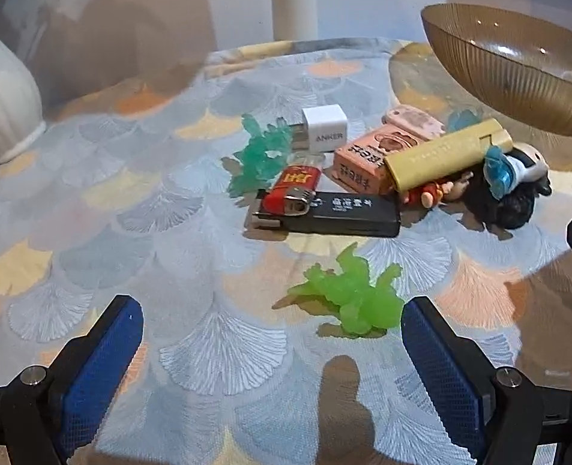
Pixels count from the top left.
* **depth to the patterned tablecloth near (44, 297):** 16.9 centimeters
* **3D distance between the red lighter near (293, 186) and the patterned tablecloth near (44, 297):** 14.9 centimeters
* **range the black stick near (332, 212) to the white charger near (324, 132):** 7.5 centimeters
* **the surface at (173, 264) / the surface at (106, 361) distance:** 10.2 centimeters
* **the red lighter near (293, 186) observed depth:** 18.9 centimeters
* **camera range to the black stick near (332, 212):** 19.5 centimeters
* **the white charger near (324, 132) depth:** 24.4 centimeters
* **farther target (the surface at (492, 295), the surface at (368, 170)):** The surface at (368, 170)
